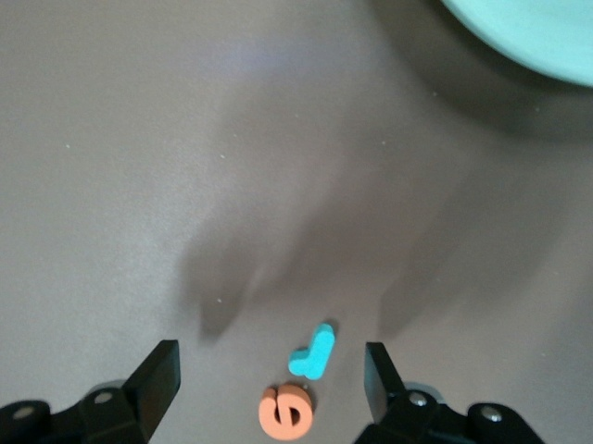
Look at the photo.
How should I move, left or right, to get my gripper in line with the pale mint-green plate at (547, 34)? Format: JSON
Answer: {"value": "right"}
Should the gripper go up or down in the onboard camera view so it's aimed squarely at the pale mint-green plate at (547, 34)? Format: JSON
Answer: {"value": "up"}
